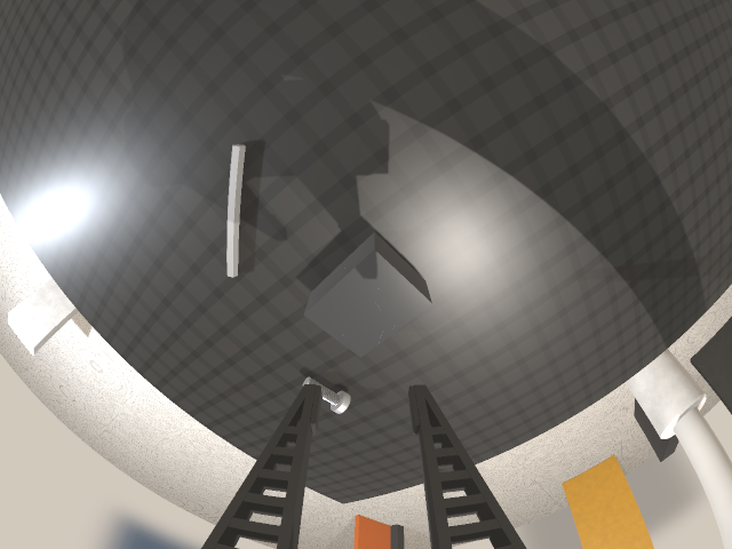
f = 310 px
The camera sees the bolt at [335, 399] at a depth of 7.3 inches.
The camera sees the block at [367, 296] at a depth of 5.4 inches.
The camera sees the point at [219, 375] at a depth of 7.7 inches.
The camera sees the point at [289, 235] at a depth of 5.8 inches.
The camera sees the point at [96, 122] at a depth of 4.5 inches.
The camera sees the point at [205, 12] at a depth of 3.7 inches.
